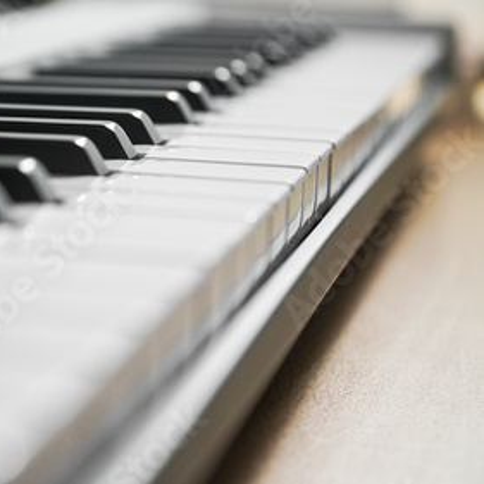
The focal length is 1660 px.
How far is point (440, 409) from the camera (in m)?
0.447
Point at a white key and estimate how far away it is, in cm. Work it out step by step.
Pixel: (262, 159)
Endpoints: (150, 150), (328, 181)
Size in the image = sqrt((328 - 150)^2 + (181 - 150)^2) = 181 px
Real size ≈ 5.2 cm
Depth = focal length * real size / size in the image = 1660 * 5.2 / 181 = 47.7 cm
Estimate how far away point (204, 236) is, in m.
0.386
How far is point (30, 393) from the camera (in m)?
0.306
